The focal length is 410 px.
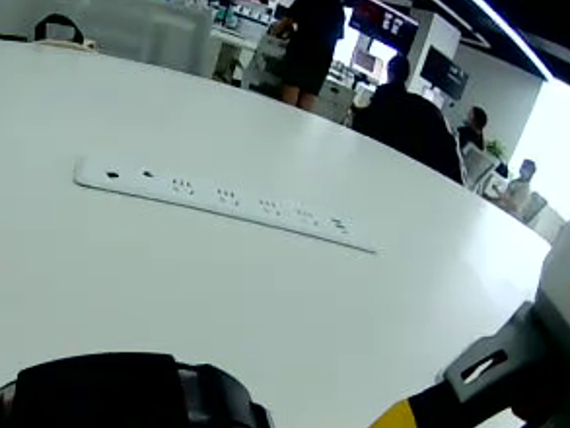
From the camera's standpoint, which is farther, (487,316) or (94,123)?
(487,316)

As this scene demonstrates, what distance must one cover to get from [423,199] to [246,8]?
5.18m

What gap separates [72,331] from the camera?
16.6 centimetres

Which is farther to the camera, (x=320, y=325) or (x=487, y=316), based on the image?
(x=487, y=316)

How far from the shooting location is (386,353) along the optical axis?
0.27m

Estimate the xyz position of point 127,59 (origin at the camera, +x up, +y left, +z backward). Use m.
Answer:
(0.363, 0.332, -0.844)

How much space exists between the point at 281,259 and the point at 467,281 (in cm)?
31.6

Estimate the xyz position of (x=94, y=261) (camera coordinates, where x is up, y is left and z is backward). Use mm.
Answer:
(-27, 108, -215)

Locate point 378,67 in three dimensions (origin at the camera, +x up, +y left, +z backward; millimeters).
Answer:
(1377, -976, -3713)

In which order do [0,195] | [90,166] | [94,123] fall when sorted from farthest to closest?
[94,123] > [90,166] > [0,195]

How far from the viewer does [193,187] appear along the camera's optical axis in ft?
1.16

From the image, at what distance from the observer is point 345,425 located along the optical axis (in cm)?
19.9

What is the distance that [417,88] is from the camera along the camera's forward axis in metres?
4.21

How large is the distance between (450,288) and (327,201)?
0.574 feet

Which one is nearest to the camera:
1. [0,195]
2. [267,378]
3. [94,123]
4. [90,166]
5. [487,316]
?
[267,378]

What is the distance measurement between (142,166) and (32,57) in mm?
443

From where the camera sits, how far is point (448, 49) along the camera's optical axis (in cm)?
560.5

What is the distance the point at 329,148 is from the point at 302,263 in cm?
44.6

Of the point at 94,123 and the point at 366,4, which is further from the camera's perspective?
the point at 366,4

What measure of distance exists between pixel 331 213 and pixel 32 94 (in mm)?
377

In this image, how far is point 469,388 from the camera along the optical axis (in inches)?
6.77

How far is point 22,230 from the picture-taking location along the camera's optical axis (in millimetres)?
208

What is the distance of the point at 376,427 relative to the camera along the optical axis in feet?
0.56
